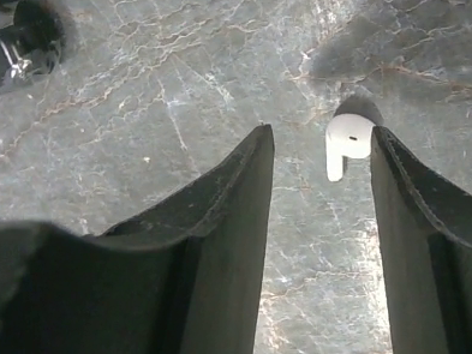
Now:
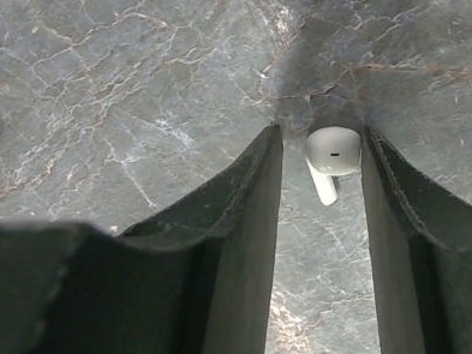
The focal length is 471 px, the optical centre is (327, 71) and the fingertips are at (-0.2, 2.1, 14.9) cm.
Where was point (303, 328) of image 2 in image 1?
[287, 288]
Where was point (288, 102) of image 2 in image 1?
[321, 84]
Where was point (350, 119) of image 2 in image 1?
[371, 110]
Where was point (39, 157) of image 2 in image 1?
[100, 83]
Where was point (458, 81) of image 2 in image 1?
out of view
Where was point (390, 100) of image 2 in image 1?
[410, 102]
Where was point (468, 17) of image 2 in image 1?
out of view
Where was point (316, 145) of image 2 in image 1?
[337, 126]
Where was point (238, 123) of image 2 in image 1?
[274, 92]
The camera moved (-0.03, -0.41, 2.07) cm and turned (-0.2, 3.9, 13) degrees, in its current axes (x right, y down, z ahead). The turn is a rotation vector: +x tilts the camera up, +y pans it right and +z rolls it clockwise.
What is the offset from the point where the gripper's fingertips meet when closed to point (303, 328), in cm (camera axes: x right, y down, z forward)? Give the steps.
Same point in image 1: (287, 288)
Lens distortion: small
Corrected for the turn = (287, 288) rotated by (0.2, -3.9, -13) degrees = (305, 294)
Parallax in y = 294 - 328 = -34 px
Pixels from centre = 294 - 71 = 223 px
Depth = (focal length × move down - pixels from centre × move ahead) / parallax = (471 × (-0.41) - 223 × 2.07) / (-34) = (-193.11 - 461.61) / (-34) = -654.72 / (-34) = 19.3 cm
Right of the camera = (x - centre x) × depth / focal length = (303 - 327) × 19.3 / 471 = -1.0 cm
Down from the camera = (y - centre y) × depth / focal length = (328 - 71) × 19.3 / 471 = 10.5 cm
Offset = (right, down, depth) - fingertips = (-1.0, 10.5, 19.3) - (-0.2, 2.1, 14.9) = (-0.8, 8.4, 4.4) cm
Would the fingertips close on that exact spot? no
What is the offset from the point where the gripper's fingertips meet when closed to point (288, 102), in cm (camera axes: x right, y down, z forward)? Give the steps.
Same point in image 1: (321, 84)
Lens distortion: small
Corrected for the turn = (321, 84) rotated by (0.2, -3.9, -13) degrees = (292, 87)
Parallax in y = 87 - 102 = -15 px
Pixels from centre = 87 - 71 = 16 px
Depth = (focal length × move down - pixels from centre × move ahead) / parallax = (471 × (-0.41) - 16 × 2.07) / (-15) = (-193.11 - 33.12) / (-15) = -226.23 / (-15) = 15.1 cm
Right of the camera = (x - centre x) × depth / focal length = (288 - 327) × 15.1 / 471 = -1.3 cm
Down from the camera = (y - centre y) × depth / focal length = (102 - 71) × 15.1 / 471 = 1.0 cm
Offset = (right, down, depth) - fingertips = (-1.3, 1.0, 15.1) - (-0.2, 2.1, 14.9) = (-1.1, -1.1, 0.2) cm
Would the fingertips close on that exact spot? maybe
